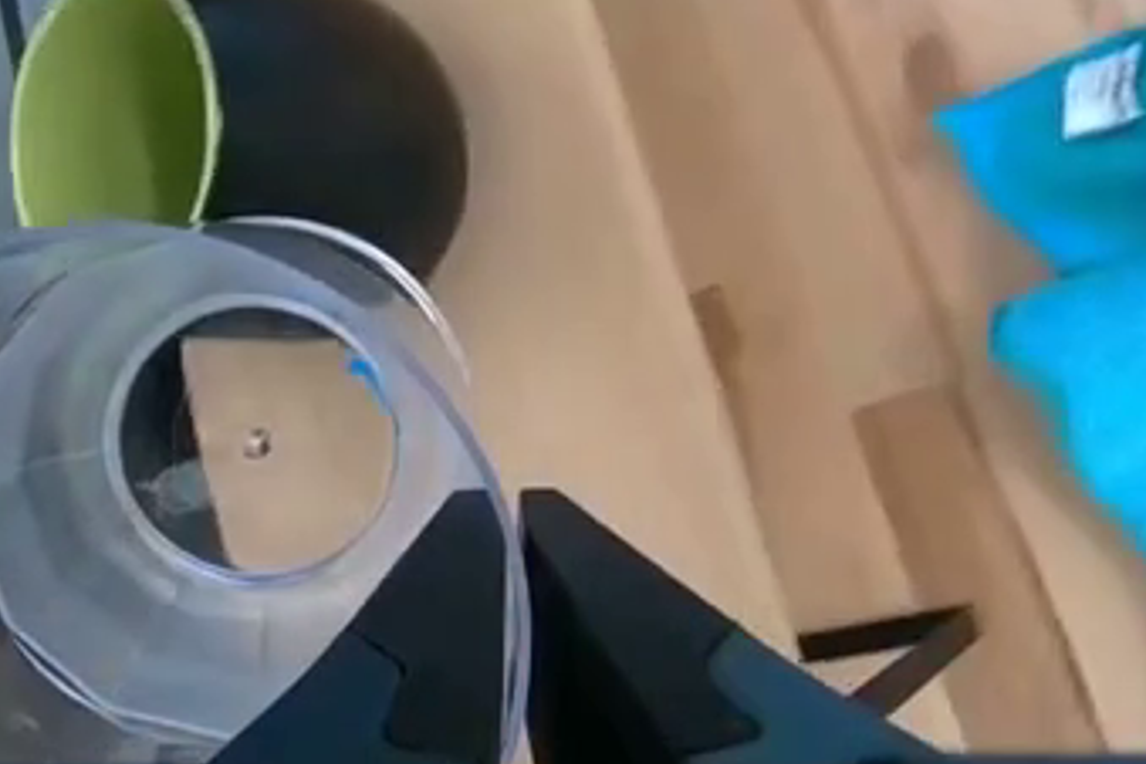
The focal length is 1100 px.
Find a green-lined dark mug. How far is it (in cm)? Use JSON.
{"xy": [231, 92], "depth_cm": 24.5}
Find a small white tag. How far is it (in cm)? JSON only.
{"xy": [1103, 106], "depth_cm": 33.8}
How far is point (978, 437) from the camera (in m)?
0.372
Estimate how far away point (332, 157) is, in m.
0.263
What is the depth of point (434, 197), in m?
0.294
